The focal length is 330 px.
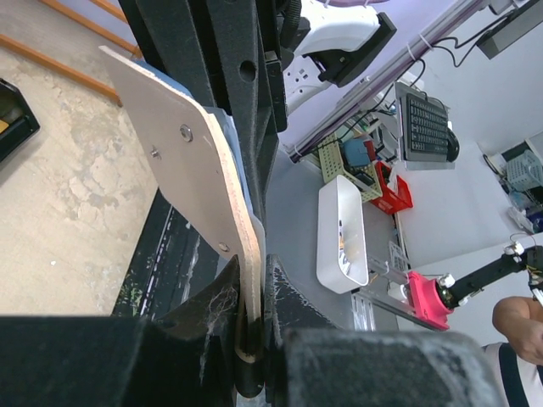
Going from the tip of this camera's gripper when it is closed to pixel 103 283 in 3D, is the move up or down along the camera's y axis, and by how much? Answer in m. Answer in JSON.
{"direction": "down", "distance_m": 0.090}

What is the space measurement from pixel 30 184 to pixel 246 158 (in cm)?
48.2

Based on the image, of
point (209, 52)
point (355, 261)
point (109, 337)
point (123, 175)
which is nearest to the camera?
point (109, 337)

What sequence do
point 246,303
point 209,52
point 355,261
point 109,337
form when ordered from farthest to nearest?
point 355,261 → point 209,52 → point 246,303 → point 109,337

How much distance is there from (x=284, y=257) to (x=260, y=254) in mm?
653

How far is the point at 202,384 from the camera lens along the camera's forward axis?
0.06 m

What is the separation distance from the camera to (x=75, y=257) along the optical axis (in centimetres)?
47.6

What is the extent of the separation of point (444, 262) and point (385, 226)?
2.059 feet

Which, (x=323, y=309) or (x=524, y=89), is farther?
(x=524, y=89)

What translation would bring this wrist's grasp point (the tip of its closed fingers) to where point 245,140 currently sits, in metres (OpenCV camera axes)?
(-0.006, -0.055, 0.004)

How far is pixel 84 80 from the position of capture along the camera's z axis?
2.038 feet

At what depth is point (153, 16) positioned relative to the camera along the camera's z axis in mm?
134

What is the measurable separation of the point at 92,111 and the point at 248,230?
635mm

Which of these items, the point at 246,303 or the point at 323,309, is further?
the point at 323,309

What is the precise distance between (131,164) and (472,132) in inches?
120.80

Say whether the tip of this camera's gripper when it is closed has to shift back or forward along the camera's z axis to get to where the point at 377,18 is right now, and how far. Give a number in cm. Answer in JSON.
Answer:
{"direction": "forward", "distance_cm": 28.4}

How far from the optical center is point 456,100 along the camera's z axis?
104.30 inches

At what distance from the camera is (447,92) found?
2603 millimetres

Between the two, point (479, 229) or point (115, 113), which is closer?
point (115, 113)

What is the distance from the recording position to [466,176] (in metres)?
3.01

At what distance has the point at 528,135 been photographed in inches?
112.09

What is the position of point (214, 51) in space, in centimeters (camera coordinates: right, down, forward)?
(-2.8, -7.1, 14.9)

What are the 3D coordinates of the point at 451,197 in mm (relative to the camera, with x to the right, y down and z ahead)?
(1631, -78, 3037)

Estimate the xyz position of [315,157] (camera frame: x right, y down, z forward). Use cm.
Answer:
(13.1, -16.3, 110.0)

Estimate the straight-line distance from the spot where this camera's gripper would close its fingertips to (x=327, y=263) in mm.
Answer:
662

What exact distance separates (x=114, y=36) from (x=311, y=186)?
24.62 inches

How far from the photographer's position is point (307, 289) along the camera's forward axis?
75.8cm
